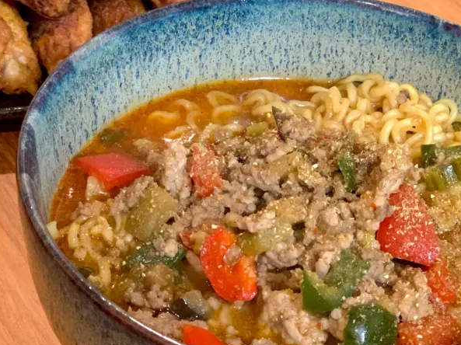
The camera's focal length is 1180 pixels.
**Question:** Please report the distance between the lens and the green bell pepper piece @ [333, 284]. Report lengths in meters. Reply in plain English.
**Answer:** Depth: 0.327 m.

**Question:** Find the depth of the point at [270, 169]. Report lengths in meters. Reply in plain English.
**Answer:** Around 0.361 m.

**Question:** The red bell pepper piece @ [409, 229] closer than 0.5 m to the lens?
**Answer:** Yes.

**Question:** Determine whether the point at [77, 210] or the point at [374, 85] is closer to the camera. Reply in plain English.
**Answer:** The point at [77, 210] is in front.

